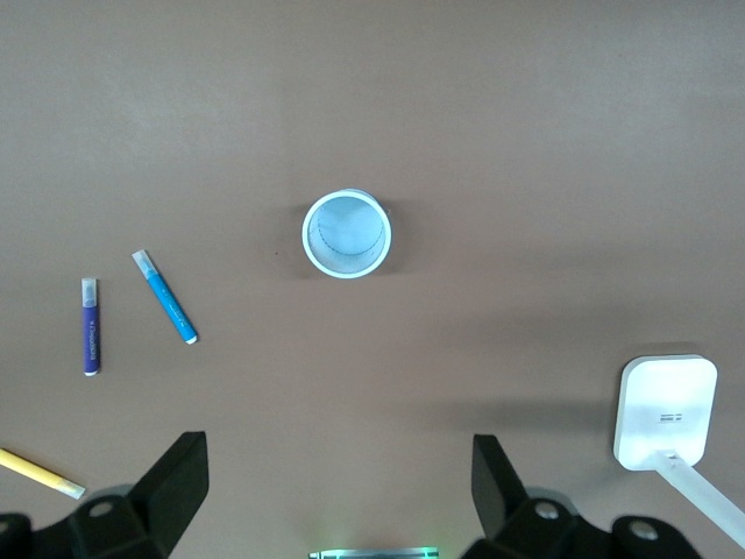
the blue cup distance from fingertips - 401 millimeters
